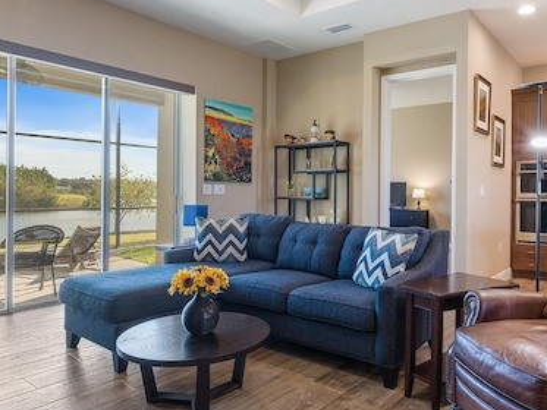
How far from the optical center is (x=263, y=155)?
6062 mm

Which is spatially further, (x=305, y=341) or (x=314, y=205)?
(x=314, y=205)

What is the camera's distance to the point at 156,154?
17.9ft

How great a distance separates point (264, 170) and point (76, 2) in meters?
2.85

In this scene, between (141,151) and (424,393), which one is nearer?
(424,393)

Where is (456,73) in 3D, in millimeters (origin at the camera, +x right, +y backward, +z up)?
(1832, -3977, 1312)

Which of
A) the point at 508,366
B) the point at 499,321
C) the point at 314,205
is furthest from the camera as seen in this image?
the point at 314,205

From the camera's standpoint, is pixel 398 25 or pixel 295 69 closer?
pixel 398 25

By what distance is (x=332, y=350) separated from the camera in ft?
8.83

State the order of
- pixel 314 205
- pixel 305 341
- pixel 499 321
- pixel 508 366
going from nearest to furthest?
pixel 508 366, pixel 499 321, pixel 305 341, pixel 314 205

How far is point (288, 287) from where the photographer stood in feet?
9.72

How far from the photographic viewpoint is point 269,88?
19.9ft

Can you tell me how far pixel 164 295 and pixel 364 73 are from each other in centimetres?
332

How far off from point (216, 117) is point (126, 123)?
1.01 m

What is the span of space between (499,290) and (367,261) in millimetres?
960

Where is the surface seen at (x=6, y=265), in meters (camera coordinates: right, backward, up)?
(-2.37, -4.32, -0.54)

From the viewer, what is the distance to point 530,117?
5099 mm

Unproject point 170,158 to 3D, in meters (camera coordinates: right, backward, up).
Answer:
(-1.22, -5.51, 0.58)

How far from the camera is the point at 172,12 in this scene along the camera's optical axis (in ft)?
15.1

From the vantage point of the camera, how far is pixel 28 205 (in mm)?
4477

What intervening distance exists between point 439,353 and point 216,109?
4163 millimetres

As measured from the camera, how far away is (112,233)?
4943 mm

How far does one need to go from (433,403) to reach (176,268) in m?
2.18
